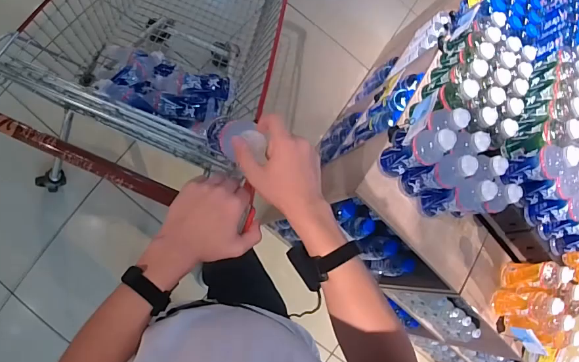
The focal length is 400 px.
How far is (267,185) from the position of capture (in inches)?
20.72

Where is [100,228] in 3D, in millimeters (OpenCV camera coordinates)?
(-690, 175, 1363)

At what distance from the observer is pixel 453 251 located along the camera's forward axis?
926mm

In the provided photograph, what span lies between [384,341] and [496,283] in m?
0.699

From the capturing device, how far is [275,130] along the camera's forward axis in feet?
1.755

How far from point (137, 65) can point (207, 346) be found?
797 millimetres

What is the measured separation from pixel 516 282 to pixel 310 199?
2.545 ft

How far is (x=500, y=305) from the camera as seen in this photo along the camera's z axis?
93.9cm

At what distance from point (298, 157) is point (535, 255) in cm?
81.3

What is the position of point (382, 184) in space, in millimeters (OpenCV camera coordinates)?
(212, 7, 902)

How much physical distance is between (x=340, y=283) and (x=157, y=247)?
23.4cm

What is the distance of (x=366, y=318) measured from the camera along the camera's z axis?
46.8cm

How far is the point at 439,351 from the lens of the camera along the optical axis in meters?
1.551

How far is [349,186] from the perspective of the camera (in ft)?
3.042

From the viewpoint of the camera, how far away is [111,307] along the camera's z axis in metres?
0.421

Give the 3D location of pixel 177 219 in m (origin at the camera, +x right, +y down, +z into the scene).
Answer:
(-0.135, 0.046, 0.474)

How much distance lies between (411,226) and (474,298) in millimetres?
280

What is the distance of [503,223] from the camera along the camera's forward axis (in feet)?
2.988
